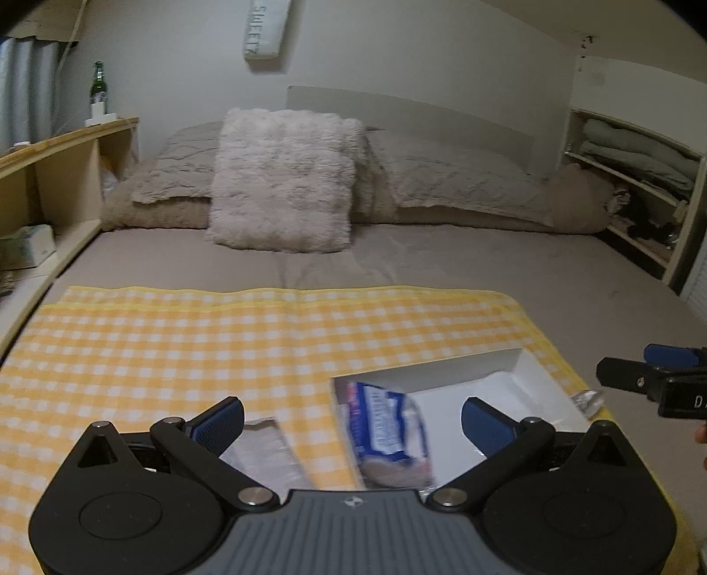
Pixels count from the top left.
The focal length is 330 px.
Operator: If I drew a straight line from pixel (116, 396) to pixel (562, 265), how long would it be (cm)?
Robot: 117.7 cm
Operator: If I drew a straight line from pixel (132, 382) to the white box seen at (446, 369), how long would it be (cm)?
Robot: 44.3 cm
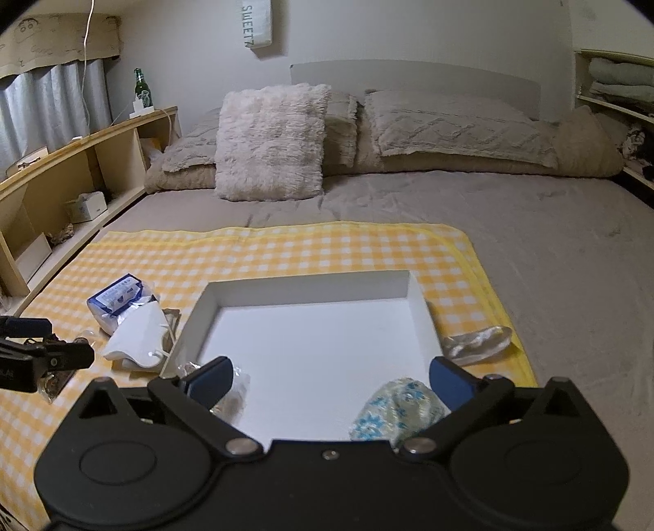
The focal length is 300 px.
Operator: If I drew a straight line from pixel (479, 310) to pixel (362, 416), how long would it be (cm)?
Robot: 26.0 cm
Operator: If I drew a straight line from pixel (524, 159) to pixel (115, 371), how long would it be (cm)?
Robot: 126.8 cm
